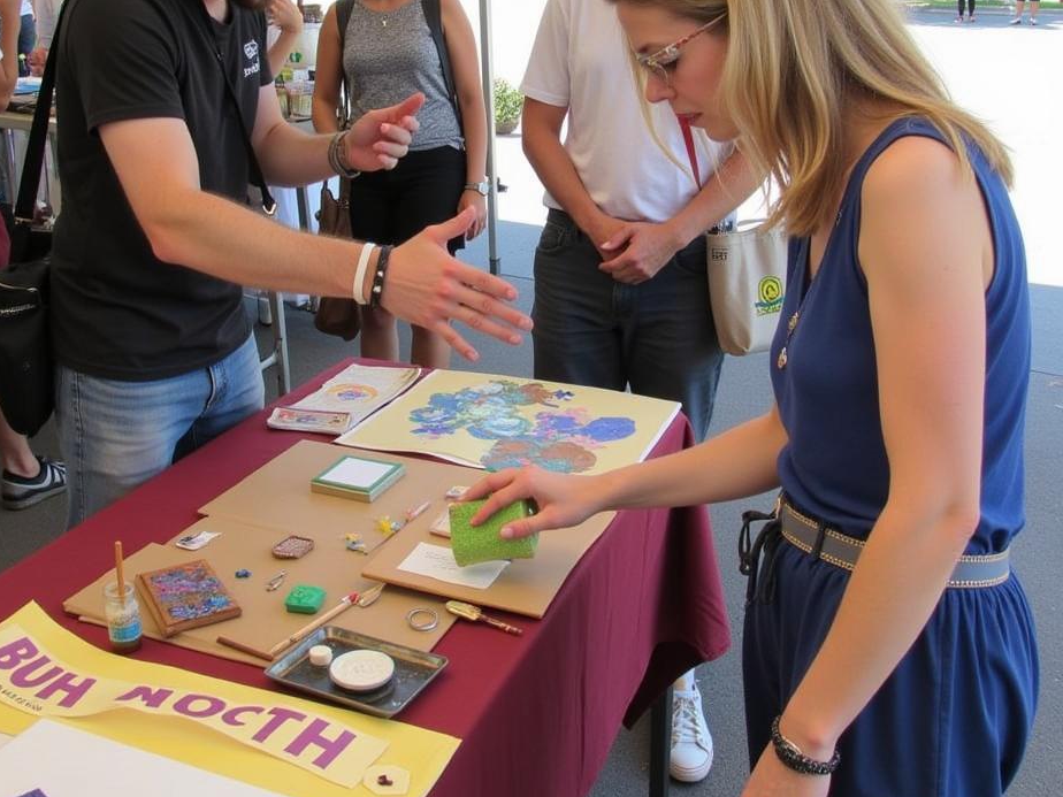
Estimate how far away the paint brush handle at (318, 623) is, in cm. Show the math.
Edges: (270, 655), (359, 594)
Actual span ≈ 11.3 cm
Span in pixels = sqrt((359 - 270)^2 + (655 - 594)^2) = 108 px
Focal length ≈ 1040 px
Depth = focal length * actual span / span in pixels = 1040 * 11.3 / 108 = 108.8 cm
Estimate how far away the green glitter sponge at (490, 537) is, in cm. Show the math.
Edges: (449, 537), (538, 537)
Actual span ≈ 10.0 cm
Span in pixels = 538 - 449 = 89 px
Depth = focal length * actual span / span in pixels = 1040 * 10.0 / 89 = 116.9 cm
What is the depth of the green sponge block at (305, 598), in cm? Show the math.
Edges: (284, 599), (325, 599)
Actual span ≈ 4.5 cm
Span in pixels = 325 - 284 = 41 px
Depth = focal length * actual span / span in pixels = 1040 * 4.5 / 41 = 114.1 cm
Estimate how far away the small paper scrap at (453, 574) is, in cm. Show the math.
Edges: (407, 555), (498, 578)
Actual span ≈ 10.8 cm
Span in pixels = sqrt((498 - 407)^2 + (578 - 555)^2) = 94 px
Depth = focal length * actual span / span in pixels = 1040 * 10.8 / 94 = 119.5 cm
